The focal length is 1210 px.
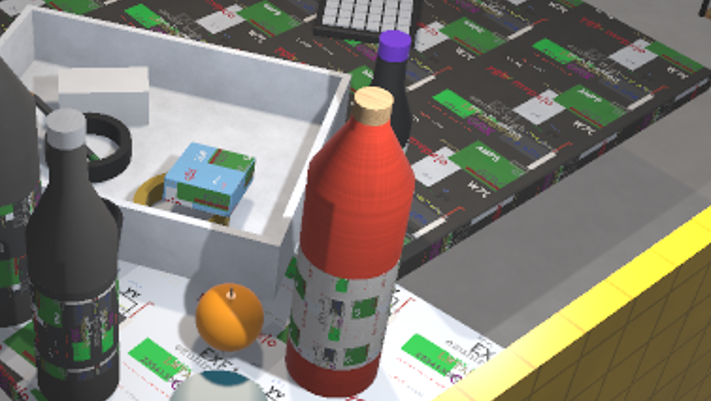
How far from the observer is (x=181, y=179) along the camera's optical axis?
4.004 ft

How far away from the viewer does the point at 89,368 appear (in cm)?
103.6

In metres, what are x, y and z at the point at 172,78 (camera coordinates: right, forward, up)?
(-0.217, 1.425, 0.146)

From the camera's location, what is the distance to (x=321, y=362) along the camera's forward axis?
108.7 centimetres

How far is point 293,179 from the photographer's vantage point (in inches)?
52.69

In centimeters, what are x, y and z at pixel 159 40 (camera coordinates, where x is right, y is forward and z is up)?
(-22.8, 139.4, 18.7)

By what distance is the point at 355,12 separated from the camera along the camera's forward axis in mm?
1584

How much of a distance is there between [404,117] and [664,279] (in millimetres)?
470

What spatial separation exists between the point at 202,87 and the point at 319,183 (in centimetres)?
48.9

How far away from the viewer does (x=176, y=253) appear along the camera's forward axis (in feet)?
3.903

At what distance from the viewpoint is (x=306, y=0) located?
1.624 metres

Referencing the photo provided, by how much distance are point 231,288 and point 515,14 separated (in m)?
0.715

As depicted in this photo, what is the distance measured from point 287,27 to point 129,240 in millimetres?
482

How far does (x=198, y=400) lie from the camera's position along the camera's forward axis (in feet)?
3.574
